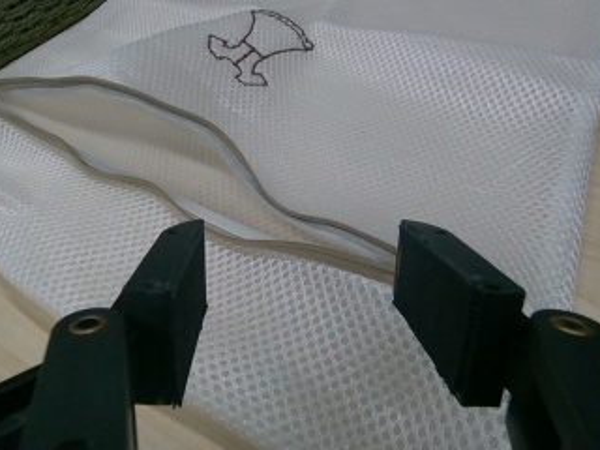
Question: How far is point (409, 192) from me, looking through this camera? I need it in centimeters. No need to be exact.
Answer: Point (409, 192) sits about 20 cm away.

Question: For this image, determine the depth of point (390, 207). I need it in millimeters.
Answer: 196 mm.

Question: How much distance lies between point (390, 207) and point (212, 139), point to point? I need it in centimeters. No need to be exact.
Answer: ~9 cm

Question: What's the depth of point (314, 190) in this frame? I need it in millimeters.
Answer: Around 204 mm.

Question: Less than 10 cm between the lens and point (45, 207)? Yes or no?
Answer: no

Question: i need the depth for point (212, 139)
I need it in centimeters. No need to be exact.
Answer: It's 19 cm away.

